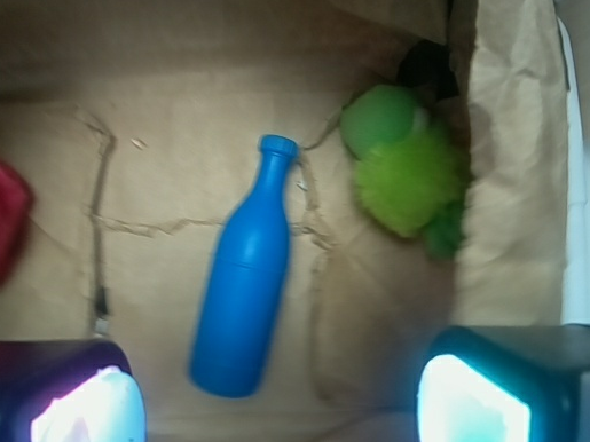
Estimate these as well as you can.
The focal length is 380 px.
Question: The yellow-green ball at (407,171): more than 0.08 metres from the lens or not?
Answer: yes

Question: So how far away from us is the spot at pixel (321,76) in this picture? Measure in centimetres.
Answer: 18.4 centimetres

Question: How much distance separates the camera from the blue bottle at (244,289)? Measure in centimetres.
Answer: 15.2 centimetres

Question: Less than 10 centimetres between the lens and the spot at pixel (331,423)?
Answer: no

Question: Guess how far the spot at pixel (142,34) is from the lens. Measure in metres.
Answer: 0.161 metres

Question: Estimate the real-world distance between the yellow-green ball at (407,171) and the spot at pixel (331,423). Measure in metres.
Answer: 0.121 metres

